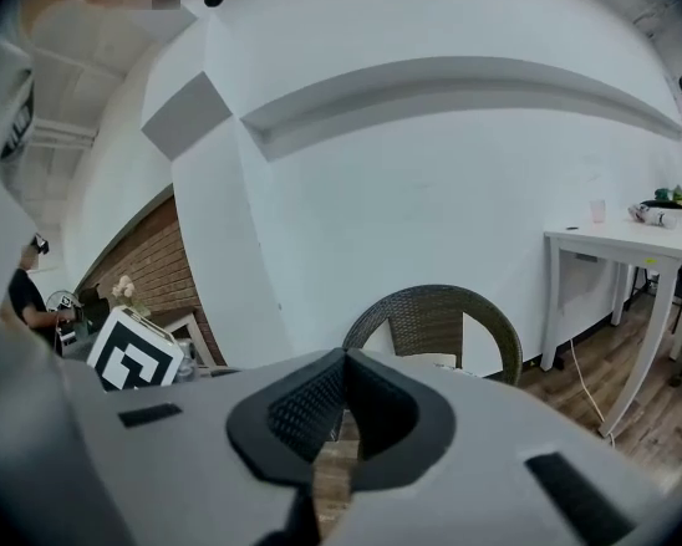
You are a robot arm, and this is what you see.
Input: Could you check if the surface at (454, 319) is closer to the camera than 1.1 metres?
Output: yes
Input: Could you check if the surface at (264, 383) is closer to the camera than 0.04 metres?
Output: no
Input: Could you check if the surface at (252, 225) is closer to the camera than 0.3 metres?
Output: no
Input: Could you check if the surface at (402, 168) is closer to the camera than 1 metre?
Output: yes
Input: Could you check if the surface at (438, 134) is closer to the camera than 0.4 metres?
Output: no
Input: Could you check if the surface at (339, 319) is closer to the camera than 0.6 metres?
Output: no
